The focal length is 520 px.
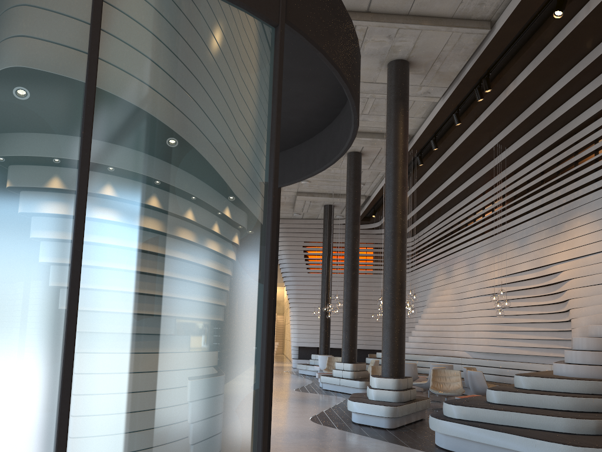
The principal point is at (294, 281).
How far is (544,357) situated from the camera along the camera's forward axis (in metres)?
11.5

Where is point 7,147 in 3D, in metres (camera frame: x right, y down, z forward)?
(-0.75, -0.35, 1.36)

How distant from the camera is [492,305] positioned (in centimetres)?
1273

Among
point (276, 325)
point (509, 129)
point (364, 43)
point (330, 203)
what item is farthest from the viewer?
point (276, 325)

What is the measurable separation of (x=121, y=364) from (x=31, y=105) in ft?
2.42

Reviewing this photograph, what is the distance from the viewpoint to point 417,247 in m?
19.9

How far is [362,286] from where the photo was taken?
21.0m

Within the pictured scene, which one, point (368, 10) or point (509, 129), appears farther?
point (509, 129)

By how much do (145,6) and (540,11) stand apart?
305 inches

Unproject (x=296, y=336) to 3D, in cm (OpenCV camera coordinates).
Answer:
(4, 225, 2151)

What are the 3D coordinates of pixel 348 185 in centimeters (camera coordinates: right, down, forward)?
(135, -243, 1310)

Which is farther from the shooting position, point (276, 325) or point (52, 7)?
point (276, 325)

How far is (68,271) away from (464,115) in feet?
35.7

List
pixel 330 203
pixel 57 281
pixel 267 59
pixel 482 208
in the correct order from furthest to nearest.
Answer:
pixel 330 203, pixel 482 208, pixel 267 59, pixel 57 281

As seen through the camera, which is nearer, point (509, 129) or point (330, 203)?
point (509, 129)

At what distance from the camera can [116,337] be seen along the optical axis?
4.69 ft

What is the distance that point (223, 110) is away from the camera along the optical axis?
1669 mm

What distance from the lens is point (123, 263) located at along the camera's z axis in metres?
1.45

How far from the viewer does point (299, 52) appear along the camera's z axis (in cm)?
261

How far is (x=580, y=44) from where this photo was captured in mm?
7704

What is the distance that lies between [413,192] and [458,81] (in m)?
6.46

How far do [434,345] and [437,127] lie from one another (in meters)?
6.60

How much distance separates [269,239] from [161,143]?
462mm
